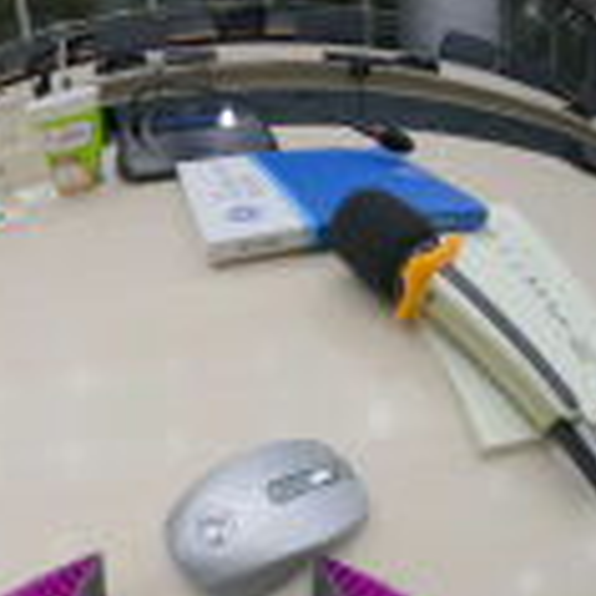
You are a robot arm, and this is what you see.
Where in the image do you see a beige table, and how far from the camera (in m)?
<73, 391>, 0.257 meters
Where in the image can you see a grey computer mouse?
<260, 512>
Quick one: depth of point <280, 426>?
0.248 meters
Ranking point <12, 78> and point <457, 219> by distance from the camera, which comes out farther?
point <12, 78>
